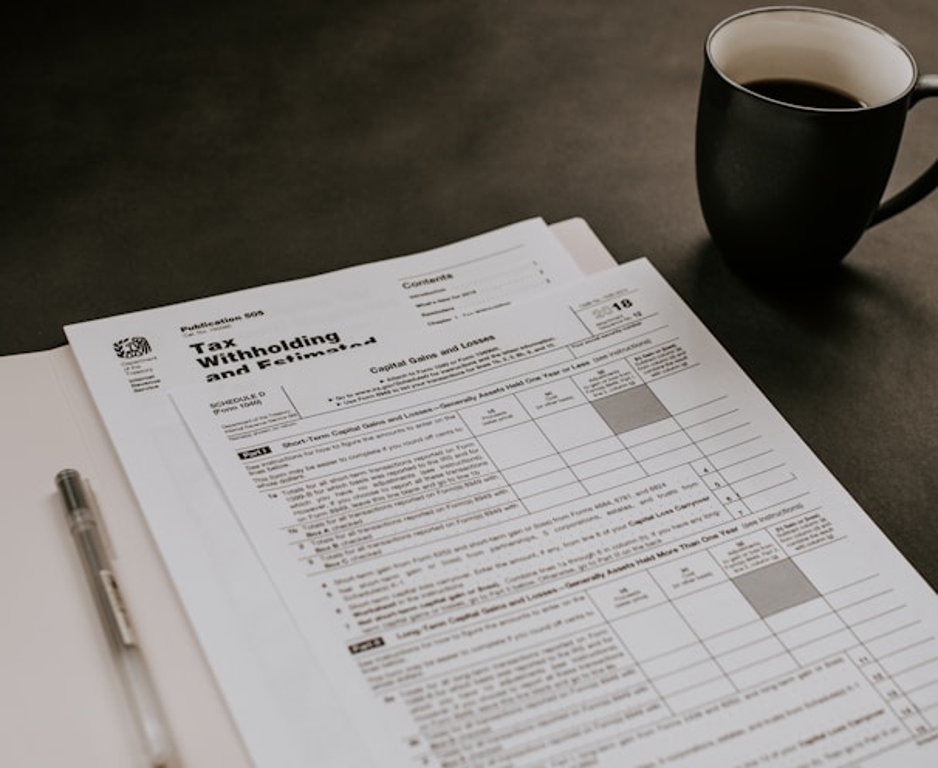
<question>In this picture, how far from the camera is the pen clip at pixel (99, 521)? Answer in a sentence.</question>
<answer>I'd say 69.3 cm.</answer>
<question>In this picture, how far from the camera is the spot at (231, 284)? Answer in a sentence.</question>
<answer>I'd say 81.2 cm.</answer>
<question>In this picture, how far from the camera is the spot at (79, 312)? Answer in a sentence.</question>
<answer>I'd say 79.6 cm.</answer>
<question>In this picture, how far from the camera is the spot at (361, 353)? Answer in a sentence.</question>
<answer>I'd say 76.4 cm.</answer>
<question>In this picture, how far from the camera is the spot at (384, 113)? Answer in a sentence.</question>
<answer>I'd say 90.7 cm.</answer>
